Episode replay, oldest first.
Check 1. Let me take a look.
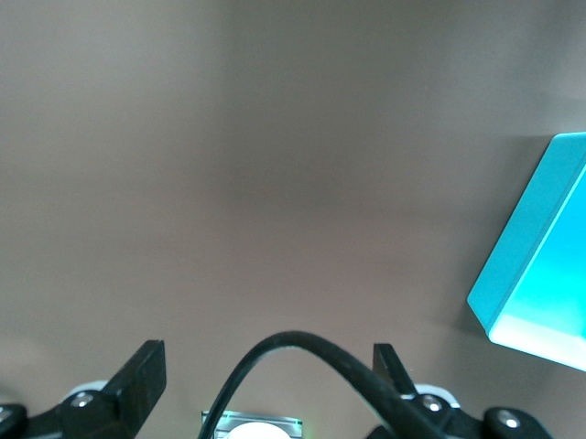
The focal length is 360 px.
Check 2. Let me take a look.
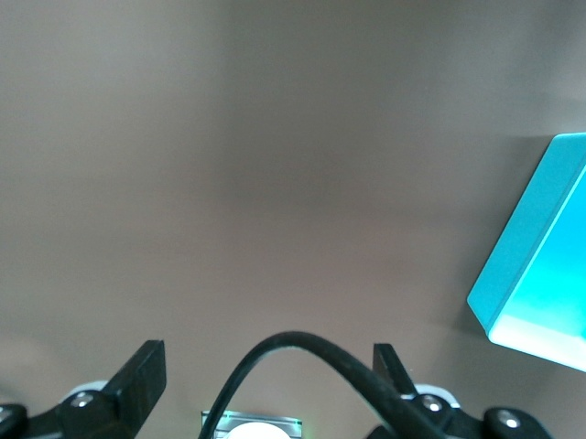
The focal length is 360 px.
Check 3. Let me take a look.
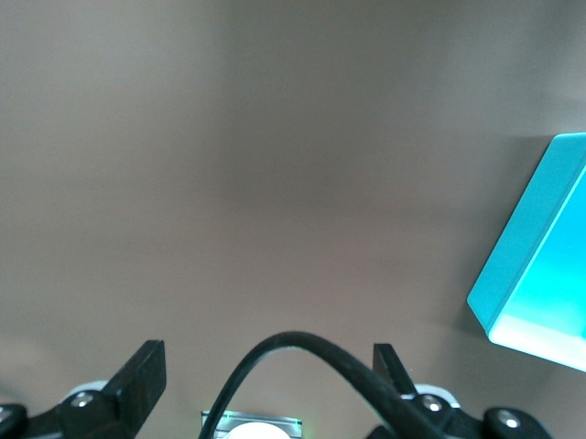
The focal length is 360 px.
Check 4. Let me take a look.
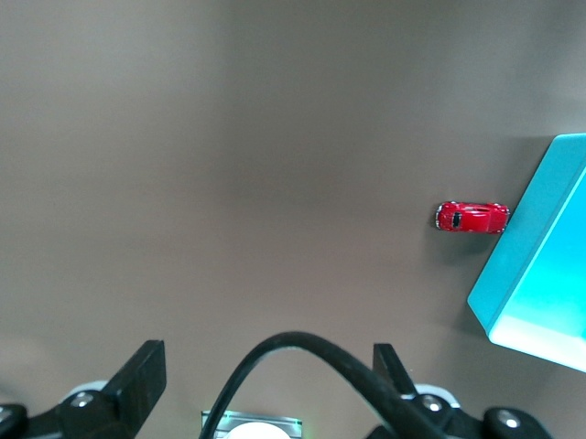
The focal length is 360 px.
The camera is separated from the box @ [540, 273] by 57.9 cm.
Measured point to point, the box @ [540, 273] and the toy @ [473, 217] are 17.6 cm apart.
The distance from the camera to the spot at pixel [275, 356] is 64.6 cm.
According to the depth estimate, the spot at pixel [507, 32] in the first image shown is 47.5 cm from the camera.
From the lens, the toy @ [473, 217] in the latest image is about 52.6 cm away.
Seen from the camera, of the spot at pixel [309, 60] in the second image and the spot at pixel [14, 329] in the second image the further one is the spot at pixel [14, 329] in the second image.
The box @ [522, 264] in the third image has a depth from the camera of 48.4 cm.
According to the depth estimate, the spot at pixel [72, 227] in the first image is 58.1 cm from the camera.
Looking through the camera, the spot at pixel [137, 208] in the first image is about 56.8 cm away.
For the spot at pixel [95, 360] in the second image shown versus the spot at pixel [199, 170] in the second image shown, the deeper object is the spot at pixel [95, 360] in the second image shown.
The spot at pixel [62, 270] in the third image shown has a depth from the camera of 60.6 cm.
